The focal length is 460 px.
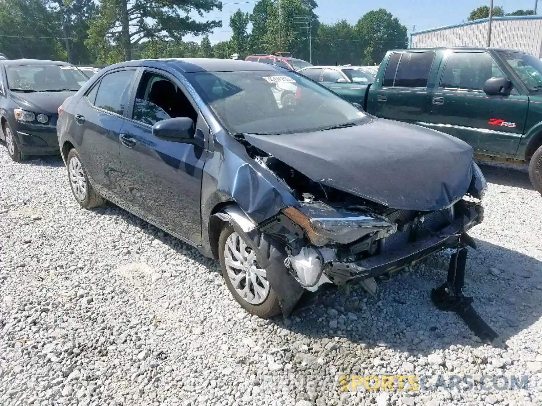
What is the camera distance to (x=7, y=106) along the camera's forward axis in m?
7.87

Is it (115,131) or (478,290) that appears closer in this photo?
(478,290)

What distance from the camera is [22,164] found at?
7.89 m

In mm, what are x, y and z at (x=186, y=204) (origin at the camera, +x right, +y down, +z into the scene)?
(-656, 9, 3561)

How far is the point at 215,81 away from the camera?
3793mm

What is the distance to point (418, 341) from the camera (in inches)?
115

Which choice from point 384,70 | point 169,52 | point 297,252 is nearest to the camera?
point 297,252

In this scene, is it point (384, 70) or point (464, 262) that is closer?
point (464, 262)

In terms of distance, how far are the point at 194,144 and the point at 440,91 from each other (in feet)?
15.5

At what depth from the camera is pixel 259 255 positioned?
287 cm

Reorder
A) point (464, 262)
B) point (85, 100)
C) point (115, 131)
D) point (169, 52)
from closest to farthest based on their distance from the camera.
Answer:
1. point (464, 262)
2. point (115, 131)
3. point (85, 100)
4. point (169, 52)

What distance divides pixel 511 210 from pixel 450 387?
338 centimetres

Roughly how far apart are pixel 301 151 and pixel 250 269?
861 mm

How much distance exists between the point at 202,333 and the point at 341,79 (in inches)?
393

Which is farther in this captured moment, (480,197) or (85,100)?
(85,100)

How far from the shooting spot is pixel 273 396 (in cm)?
254

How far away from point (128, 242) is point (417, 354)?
9.69 feet

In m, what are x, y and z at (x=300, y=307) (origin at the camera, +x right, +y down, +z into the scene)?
(0.19, 0.67, 2.96)

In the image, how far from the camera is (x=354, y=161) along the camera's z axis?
2.94 m

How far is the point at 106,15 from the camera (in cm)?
3781

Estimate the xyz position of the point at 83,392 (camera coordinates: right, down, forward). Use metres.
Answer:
(-1.06, 1.07, 2.59)

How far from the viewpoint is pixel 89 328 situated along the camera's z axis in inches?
125

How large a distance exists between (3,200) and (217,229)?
4046 millimetres
